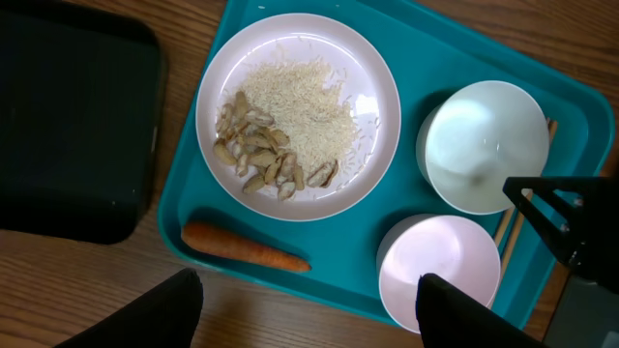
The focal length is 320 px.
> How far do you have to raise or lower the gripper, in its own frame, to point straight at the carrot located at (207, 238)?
4.2 inches down
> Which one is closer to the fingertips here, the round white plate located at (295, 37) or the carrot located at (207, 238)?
the carrot
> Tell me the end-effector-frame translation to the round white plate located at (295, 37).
0.5 inches left; 2.3 inches up; 9.5 inches forward
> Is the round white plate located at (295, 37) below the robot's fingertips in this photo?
no
